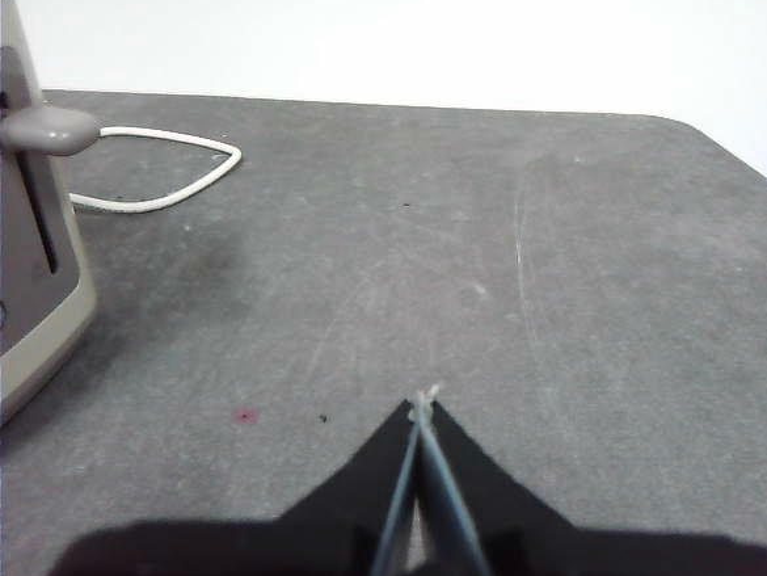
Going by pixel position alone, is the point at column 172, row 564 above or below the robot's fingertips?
below
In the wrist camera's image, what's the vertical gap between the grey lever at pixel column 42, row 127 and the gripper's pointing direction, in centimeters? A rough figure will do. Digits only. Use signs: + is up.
5
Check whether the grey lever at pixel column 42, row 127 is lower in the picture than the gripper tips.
no
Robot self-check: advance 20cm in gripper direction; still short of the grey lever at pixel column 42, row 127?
no
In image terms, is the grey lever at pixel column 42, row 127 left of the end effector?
yes
